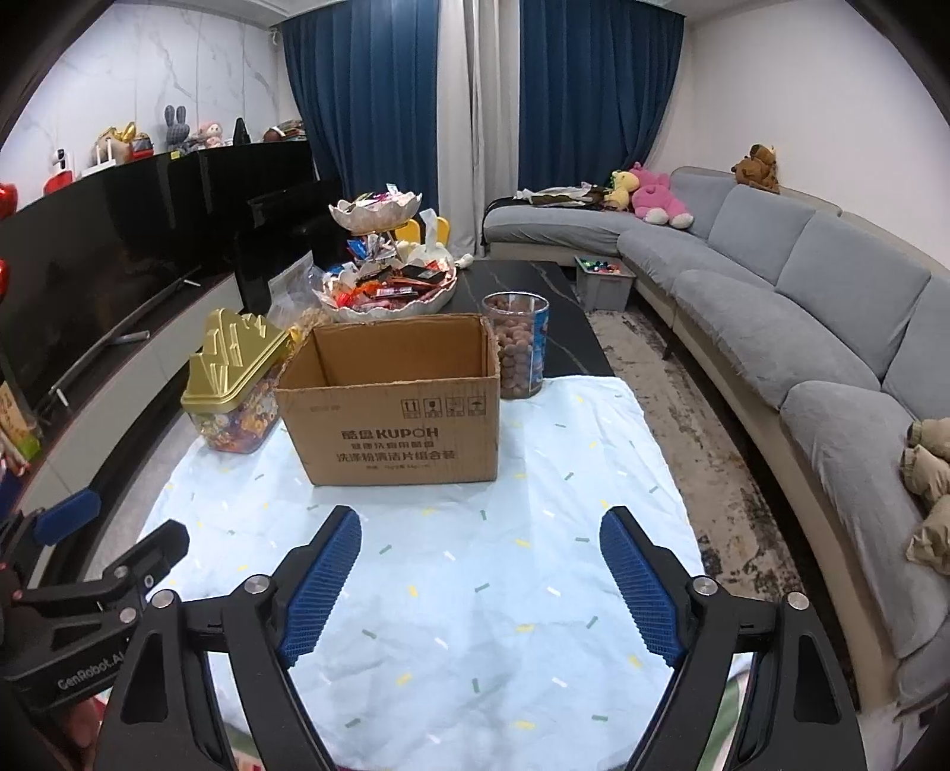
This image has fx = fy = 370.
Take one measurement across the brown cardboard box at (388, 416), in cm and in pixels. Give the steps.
Physical size ~ 20.4 cm
Edge pixels: (384, 321), (392, 484)
Size in the image = sqrt((392 - 384)**2 + (484 - 321)**2) = 163 px
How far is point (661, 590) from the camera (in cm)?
7.3
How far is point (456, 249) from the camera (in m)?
2.564
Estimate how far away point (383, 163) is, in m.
2.133
